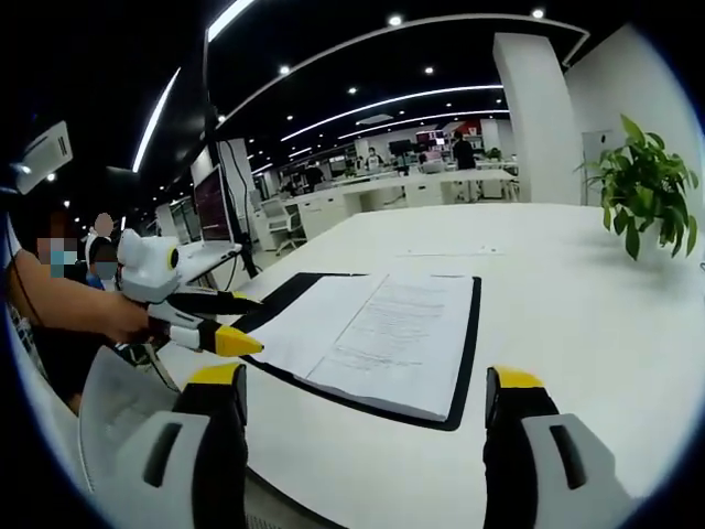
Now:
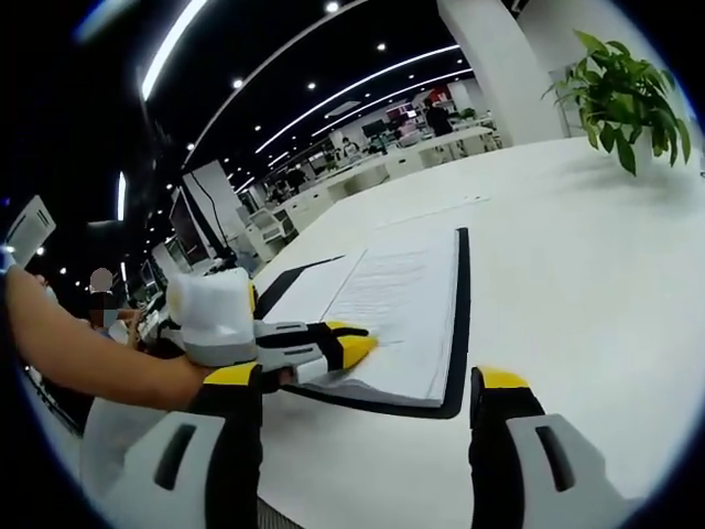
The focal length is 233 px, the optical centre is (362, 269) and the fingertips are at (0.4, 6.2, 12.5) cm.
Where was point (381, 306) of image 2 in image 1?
[399, 331]
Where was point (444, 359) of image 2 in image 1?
[452, 386]
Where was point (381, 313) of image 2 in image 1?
[399, 337]
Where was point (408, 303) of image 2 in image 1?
[424, 334]
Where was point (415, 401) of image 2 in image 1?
[424, 414]
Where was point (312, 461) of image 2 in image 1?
[322, 452]
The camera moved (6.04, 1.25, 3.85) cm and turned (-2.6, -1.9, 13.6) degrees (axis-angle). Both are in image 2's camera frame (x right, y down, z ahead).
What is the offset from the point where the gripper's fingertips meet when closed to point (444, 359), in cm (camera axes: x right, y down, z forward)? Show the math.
In image 1: (452, 386)
Lens distortion: too large to triangulate
Depth by eye ~ 18.3 cm
Right of the camera ~ 7.2 cm
Down from the camera ~ 7.8 cm
From the fingertips = (right, down, depth) - fingertips = (7.2, 7.8, 18.3) - (0.4, 6.2, 12.5) = (6.8, 1.6, 5.8) cm
Between the fingers? no
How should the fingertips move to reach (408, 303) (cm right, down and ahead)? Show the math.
In image 1: (424, 334)
Lens distortion: too large to triangulate
Depth by eye ~ 27.1 cm
Right of the camera ~ 5.5 cm
Down from the camera ~ 4.0 cm
From the fingertips = (right, down, depth) - fingertips = (5.5, 4.0, 27.1) - (0.4, 6.2, 12.5) = (5.1, -2.2, 14.6) cm
Between the fingers? no
